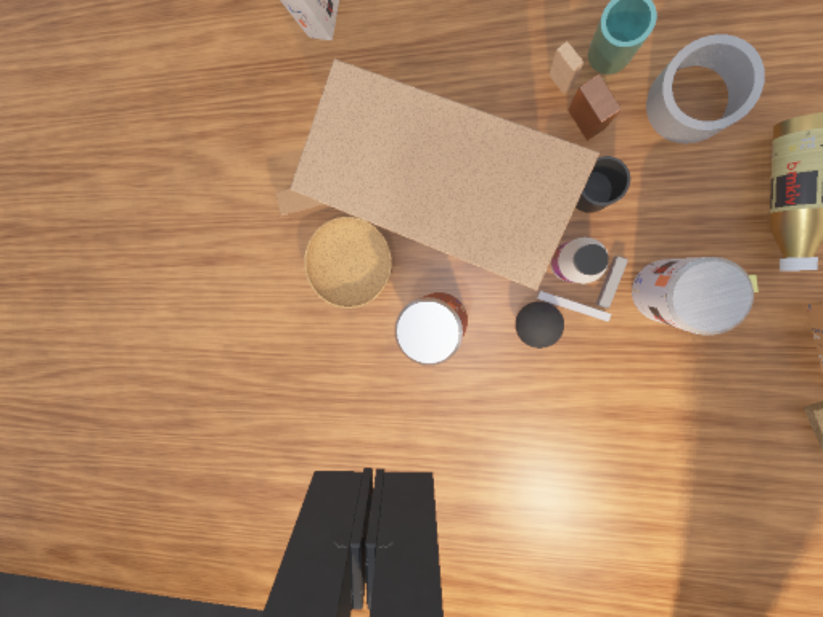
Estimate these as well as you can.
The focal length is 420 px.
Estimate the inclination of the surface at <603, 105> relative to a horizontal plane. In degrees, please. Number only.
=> 1
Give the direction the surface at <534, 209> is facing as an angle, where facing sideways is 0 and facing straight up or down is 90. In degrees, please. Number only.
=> 90
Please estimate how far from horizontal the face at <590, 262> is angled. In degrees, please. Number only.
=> 1
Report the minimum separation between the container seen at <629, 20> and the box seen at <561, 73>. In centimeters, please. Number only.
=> 3
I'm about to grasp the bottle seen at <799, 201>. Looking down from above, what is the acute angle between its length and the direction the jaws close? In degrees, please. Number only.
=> 88
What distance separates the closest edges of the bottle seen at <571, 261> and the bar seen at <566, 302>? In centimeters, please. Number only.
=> 2
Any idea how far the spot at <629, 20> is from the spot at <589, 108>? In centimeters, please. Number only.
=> 11
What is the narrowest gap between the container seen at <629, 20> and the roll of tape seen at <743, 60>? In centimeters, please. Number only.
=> 3
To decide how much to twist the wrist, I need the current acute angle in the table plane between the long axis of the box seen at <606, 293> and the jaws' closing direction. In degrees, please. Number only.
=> 72
